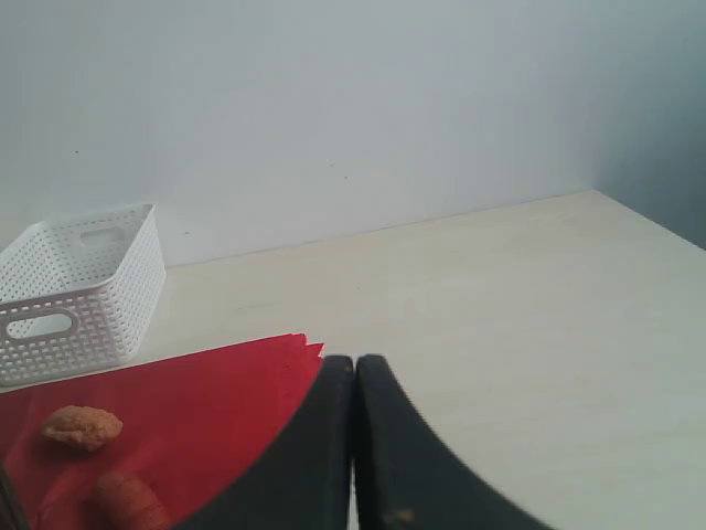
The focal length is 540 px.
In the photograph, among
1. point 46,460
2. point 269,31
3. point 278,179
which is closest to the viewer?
point 46,460

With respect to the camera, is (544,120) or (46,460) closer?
(46,460)

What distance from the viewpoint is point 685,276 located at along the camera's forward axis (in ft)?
1.757

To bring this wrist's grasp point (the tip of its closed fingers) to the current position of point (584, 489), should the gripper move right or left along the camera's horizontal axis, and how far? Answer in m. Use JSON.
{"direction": "right", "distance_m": 0.140}

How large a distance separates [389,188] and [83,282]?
0.396 meters

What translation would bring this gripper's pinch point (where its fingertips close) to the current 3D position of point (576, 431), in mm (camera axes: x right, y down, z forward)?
(152, 94, 254)

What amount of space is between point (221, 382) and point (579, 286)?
1.155ft

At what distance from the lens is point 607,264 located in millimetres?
573

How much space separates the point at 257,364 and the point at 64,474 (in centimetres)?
15.8

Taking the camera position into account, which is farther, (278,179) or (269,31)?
(278,179)

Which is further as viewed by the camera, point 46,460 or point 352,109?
point 352,109

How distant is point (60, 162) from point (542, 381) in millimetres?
563

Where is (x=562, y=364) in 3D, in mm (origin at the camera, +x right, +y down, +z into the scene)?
(169, 97, 438)

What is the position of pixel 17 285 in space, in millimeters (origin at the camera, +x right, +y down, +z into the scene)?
(-352, 44, 579)

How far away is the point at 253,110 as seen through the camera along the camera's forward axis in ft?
2.088

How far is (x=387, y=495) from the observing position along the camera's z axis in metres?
0.068

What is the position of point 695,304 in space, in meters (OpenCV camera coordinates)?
(0.309, 0.054, 0.492)

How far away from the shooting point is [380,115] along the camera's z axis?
2.165 feet

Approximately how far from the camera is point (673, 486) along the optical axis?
1.075 ft

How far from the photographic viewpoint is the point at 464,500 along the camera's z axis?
0.219ft

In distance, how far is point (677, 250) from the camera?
0.584 meters

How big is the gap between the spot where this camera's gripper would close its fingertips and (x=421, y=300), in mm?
432

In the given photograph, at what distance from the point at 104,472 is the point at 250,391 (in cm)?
11.5

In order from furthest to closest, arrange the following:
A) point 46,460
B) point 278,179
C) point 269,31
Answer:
point 278,179 → point 269,31 → point 46,460

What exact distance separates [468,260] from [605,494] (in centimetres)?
31.5

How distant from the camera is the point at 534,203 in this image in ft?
2.419

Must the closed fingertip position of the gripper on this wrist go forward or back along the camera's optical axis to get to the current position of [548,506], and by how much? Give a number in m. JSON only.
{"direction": "forward", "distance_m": 0.205}
